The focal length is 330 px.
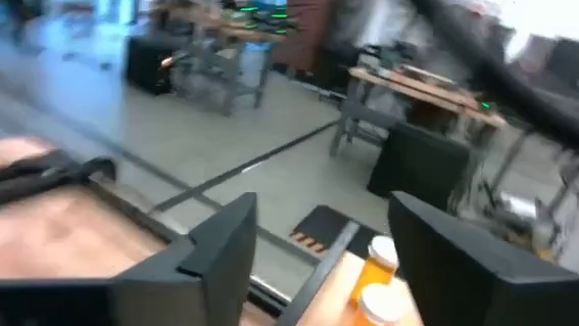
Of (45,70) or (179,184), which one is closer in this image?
(179,184)

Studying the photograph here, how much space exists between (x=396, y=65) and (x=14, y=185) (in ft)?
9.293

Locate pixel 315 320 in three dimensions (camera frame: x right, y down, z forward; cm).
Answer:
(1.9, 11.9, 25.3)

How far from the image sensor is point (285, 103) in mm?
4201

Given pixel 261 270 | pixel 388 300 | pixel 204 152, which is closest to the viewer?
pixel 388 300

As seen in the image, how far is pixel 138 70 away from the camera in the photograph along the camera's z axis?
3.357 m

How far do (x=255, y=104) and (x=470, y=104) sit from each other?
2.300 m

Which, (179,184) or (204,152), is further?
(204,152)

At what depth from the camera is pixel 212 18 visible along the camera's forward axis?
11.011ft

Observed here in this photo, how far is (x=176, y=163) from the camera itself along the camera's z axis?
2312 mm

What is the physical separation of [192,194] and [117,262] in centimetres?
162.3

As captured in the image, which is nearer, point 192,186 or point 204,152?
point 192,186

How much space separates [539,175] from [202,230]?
4202 millimetres

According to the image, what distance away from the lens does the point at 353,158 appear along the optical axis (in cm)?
309.2

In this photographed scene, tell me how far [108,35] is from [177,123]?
2.262 meters

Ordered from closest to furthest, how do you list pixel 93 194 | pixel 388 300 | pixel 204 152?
1. pixel 388 300
2. pixel 93 194
3. pixel 204 152

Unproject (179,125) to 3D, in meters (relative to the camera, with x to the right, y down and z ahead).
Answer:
(-0.935, -0.322, 2.852)

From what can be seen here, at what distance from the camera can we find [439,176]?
2.255 meters

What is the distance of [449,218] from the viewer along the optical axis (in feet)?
0.277

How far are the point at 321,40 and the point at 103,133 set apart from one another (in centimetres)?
313.0

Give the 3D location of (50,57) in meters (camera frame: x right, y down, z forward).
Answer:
(-2.561, -1.129, 3.594)

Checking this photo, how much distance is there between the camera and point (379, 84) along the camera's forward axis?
2622mm

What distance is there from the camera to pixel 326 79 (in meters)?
4.697
